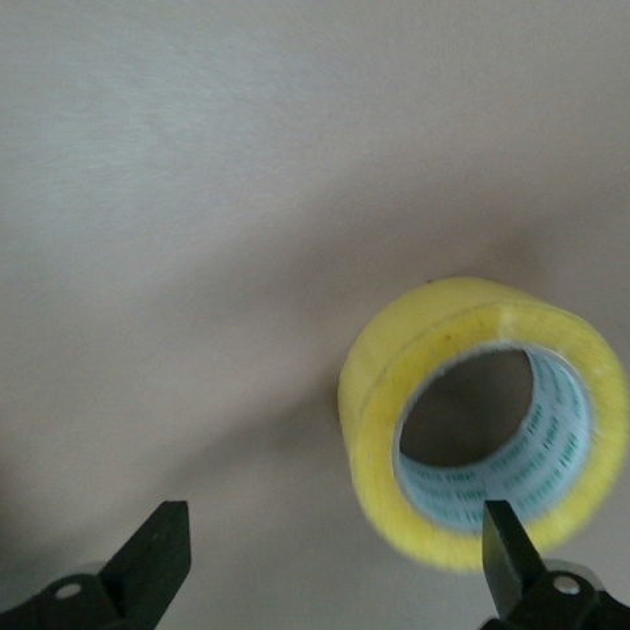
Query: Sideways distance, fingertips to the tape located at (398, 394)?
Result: Right: 2.0 centimetres.
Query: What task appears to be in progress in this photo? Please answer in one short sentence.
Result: A gripper appears to be positioned to pick up a roll of tape.
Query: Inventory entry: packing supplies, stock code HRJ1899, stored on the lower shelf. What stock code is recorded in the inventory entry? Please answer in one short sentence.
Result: The recorded stock code is HRJ1899.
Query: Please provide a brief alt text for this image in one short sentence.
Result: A roll of yellowish tape rests on a plain pale surface near two black gripper fingers.
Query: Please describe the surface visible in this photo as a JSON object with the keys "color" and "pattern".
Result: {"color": "greyish beige", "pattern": "plain"}
